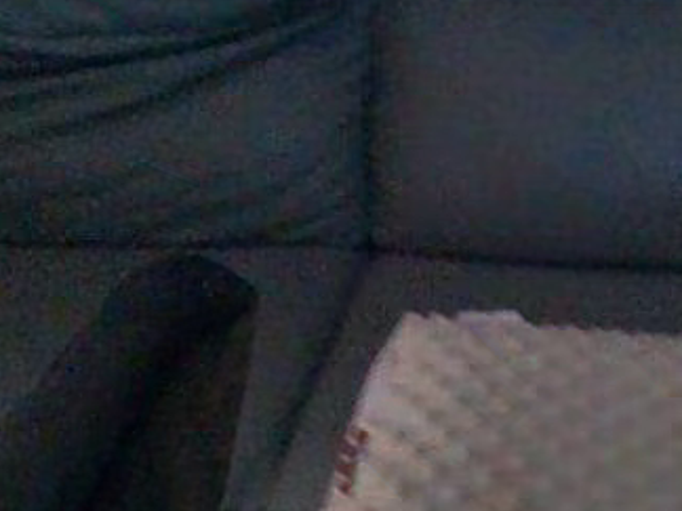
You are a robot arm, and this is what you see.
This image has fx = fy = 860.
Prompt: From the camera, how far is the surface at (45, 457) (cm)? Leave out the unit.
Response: 6.7

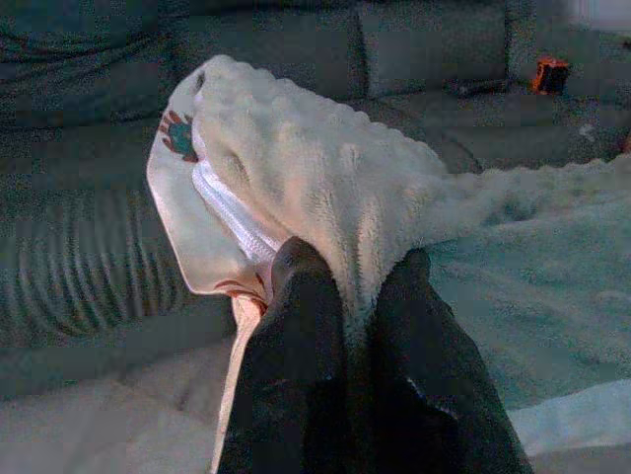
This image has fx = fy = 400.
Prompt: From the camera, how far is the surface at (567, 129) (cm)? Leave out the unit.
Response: 95.9

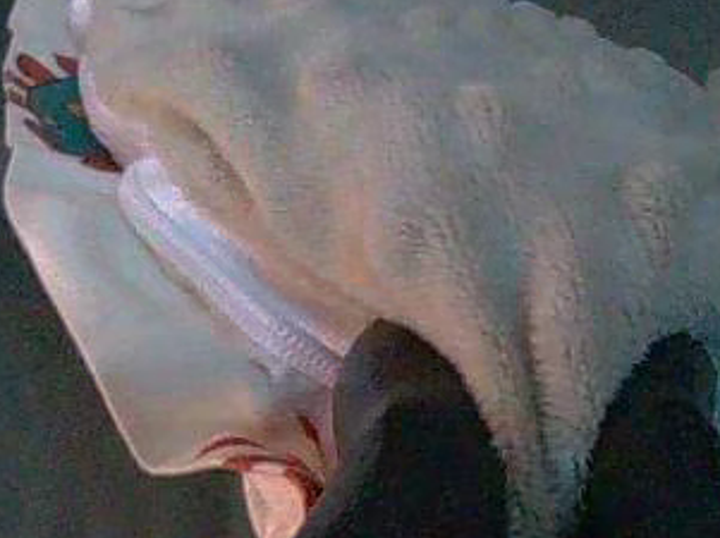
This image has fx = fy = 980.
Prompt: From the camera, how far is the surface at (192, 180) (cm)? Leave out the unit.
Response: 12.5

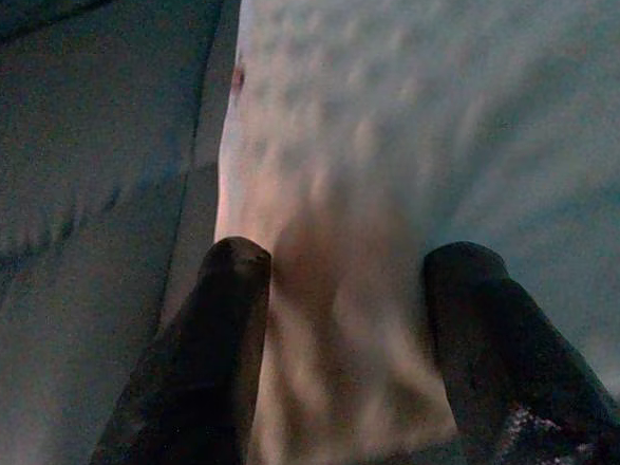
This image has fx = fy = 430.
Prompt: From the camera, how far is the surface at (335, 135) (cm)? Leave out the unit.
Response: 11.8

